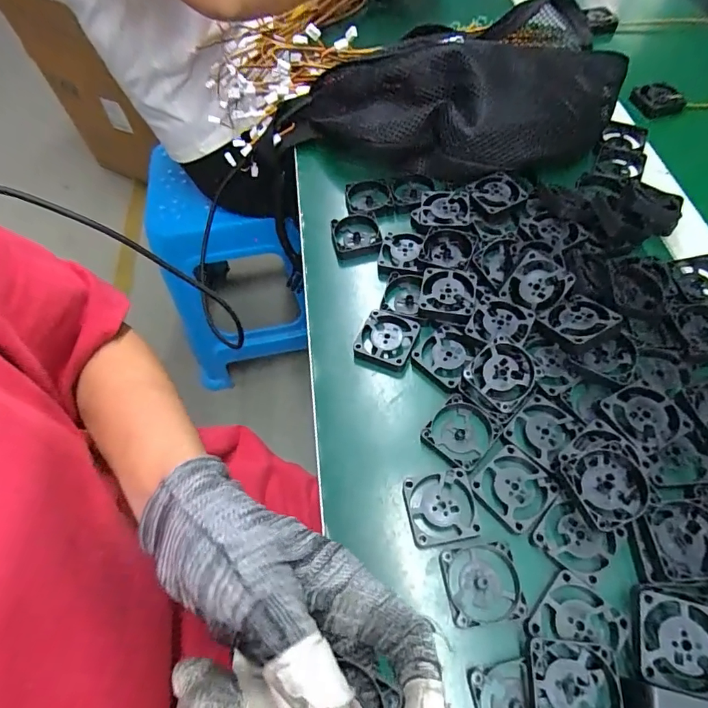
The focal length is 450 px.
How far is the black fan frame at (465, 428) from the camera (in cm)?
29.4
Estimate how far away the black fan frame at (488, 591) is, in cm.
25.3
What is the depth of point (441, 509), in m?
0.269
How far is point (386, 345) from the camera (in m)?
0.330
